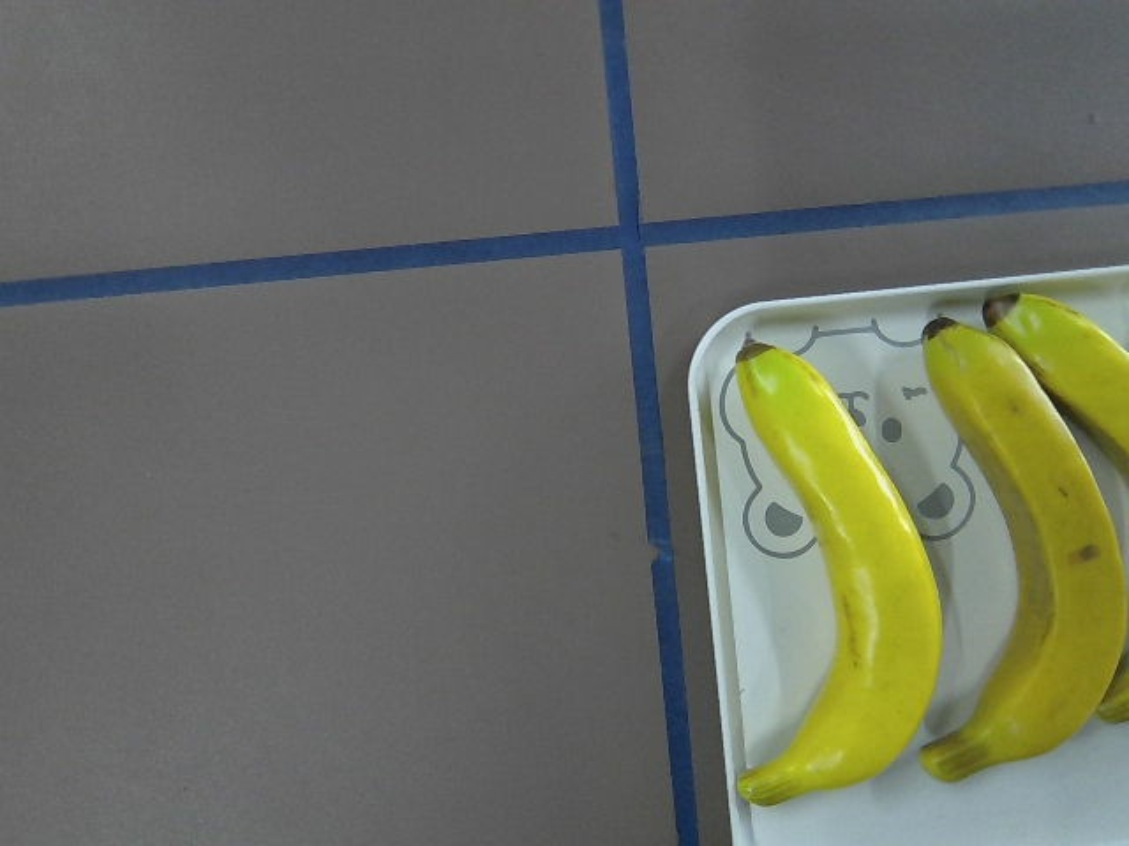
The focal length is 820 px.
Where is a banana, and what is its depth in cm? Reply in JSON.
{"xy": [865, 718], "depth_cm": 33.4}
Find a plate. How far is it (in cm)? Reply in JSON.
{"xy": [1061, 797], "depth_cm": 37.0}
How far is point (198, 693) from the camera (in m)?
0.350
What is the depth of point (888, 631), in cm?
33.2
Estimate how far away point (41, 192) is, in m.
0.339
